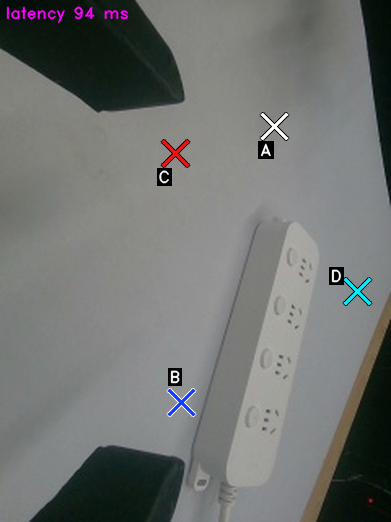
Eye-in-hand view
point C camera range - 23 cm
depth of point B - 25 cm
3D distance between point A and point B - 25 cm
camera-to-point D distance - 50 cm
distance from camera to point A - 32 cm
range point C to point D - 38 cm
